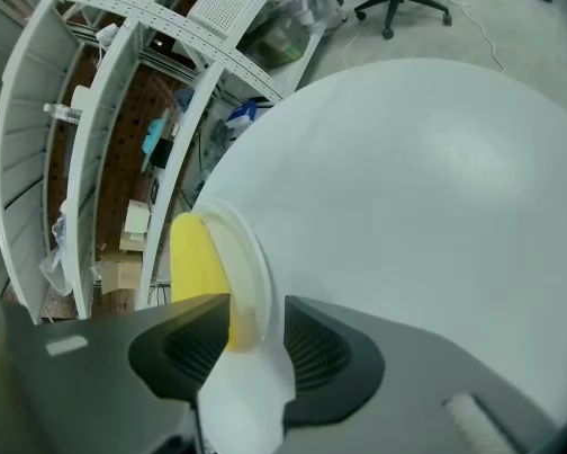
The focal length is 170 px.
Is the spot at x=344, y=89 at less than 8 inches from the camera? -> Yes.
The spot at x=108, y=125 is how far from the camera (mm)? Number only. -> 612
